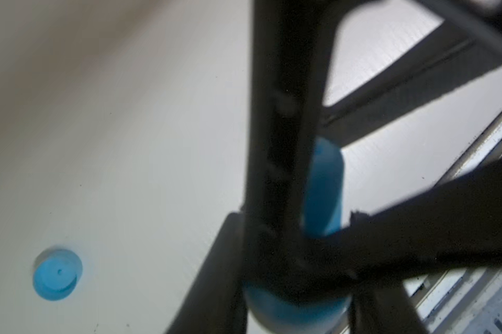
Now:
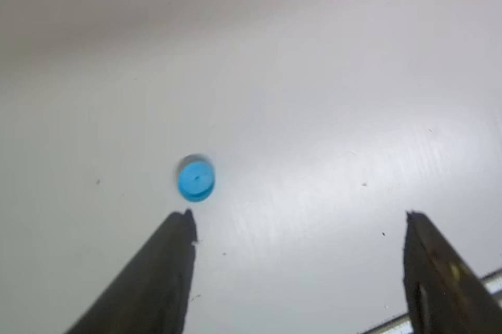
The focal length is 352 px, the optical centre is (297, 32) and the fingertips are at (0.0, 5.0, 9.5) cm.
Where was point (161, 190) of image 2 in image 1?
[27, 299]
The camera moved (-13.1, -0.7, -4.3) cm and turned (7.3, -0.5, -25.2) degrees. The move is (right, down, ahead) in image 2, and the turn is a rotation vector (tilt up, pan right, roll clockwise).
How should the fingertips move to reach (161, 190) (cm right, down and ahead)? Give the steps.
In image 1: (27, 299)
Lens distortion: small
With the camera's turn undone = (27, 299) rotated by (-7.3, 0.5, 25.2) degrees = (-96, 214)
Parallax in x = -96 - 161 = -257 px
Pixels from centre = -96 - 297 = -393 px
Depth = (focal length × move right - pixels from centre × move ahead) / parallax = (352 × (-13.1) - (-393) × (-4.3)) / (-257) = (-4611.2 - 1689.9) / (-257) = -6301.1 / (-257) = 24.5 cm
Right of the camera ≈ -9.5 cm
Down from the camera ≈ 10.4 cm
Offset = (right, down, depth) - fingertips = (-9.5, 10.4, 24.5) - (0.0, 5.0, 9.5) = (-9.5, 5.4, 15.0) cm
Between the fingers? no
